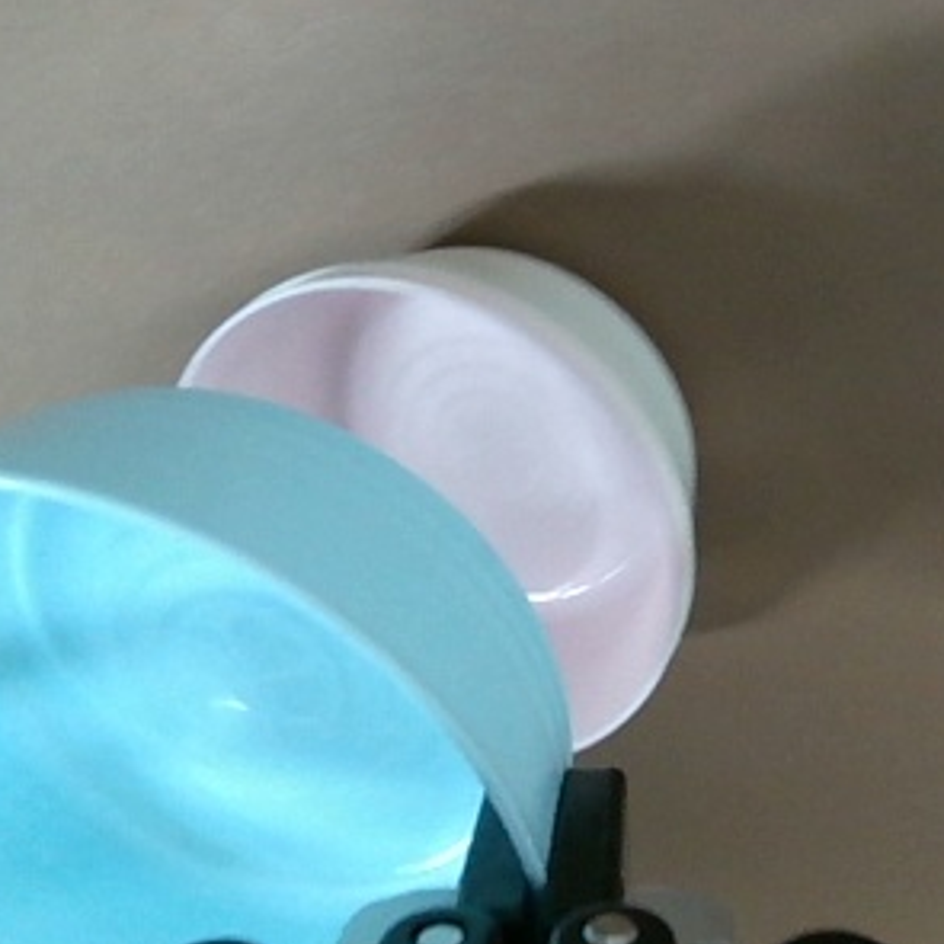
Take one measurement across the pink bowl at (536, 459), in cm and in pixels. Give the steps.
True size ≈ 10.2 cm
Edge pixels: (318, 270), (690, 612)
Size in the image = √((690 - 318)² + (612 - 270)²) = 505 px
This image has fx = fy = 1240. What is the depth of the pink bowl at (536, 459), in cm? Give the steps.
Distance from the camera = focal length × true size / size in the image = 1240 × 10.2 / 505 = 25.0 cm
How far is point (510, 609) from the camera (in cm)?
15.1
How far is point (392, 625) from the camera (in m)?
0.128
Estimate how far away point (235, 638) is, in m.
0.187
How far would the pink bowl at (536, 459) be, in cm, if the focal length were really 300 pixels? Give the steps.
Distance from the camera = focal length × true size / size in the image = 300 × 10.2 / 505 = 6.1 cm
